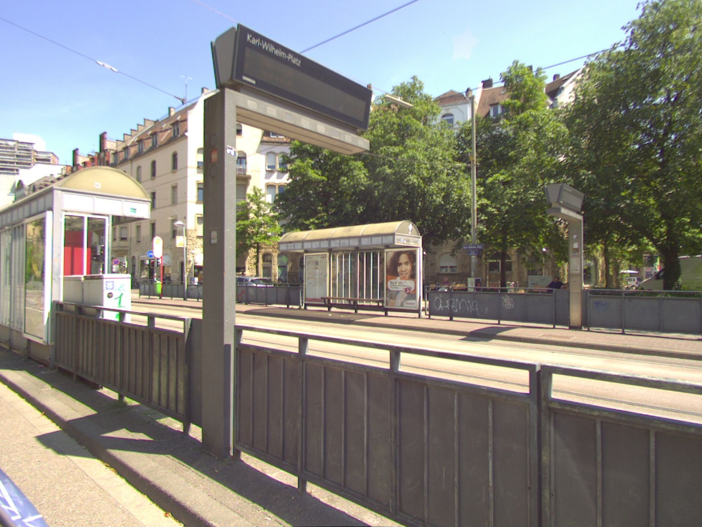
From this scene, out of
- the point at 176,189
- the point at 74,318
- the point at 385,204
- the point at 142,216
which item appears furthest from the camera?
the point at 176,189

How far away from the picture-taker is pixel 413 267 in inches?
532

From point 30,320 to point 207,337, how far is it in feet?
13.7

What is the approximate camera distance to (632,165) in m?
16.6

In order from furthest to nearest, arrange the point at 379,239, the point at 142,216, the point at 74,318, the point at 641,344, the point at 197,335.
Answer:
1. the point at 379,239
2. the point at 197,335
3. the point at 641,344
4. the point at 142,216
5. the point at 74,318

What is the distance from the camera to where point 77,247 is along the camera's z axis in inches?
261

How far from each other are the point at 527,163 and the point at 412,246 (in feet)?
37.8

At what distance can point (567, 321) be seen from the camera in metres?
10.7

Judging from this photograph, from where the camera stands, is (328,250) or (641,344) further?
(328,250)

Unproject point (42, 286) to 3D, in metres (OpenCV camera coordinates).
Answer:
(-4.35, 0.31, 6.10)

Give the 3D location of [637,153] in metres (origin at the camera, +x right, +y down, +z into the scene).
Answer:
(11.49, -4.27, 17.71)

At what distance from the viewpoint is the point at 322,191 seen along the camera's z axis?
1319 inches

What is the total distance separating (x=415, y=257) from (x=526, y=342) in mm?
4742

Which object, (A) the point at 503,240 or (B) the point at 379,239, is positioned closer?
(B) the point at 379,239

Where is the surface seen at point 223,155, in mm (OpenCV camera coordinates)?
(-932, -763, 3174)

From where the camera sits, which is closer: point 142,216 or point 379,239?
point 142,216

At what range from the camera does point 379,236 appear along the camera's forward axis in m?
12.8

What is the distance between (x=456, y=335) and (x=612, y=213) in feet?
41.5

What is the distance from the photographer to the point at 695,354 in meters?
7.60

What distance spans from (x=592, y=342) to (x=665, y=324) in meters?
2.14

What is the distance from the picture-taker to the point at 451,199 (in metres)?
23.2

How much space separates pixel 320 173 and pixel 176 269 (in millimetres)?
23090

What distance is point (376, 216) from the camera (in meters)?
28.0
